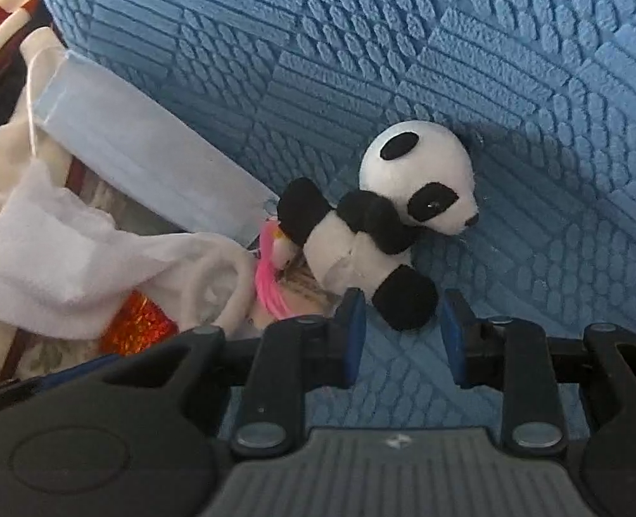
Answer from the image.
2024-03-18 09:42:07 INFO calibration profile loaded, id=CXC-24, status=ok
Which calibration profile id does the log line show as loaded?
The loaded calibration profile id is CXC-24.
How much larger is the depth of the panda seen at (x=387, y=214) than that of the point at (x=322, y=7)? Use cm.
Roughly 2.9 cm
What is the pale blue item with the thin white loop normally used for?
It is a face mask, normally worn over the nose and mouth to help limit the spread of germs.
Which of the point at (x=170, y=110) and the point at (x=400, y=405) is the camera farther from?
The point at (x=170, y=110)
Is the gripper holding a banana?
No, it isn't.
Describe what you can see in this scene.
A small black and white toy lies on a textured blue fabric surface, just beyond the open jaws of a dark gripper. To the left is a jumble of items, including a pale blue face mask, a white cloth, something shiny and red-orange, and some bright pink strands.
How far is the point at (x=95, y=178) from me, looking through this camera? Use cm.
Roughly 29.7 cm
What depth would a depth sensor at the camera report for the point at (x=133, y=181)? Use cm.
Roughly 29.0 cm
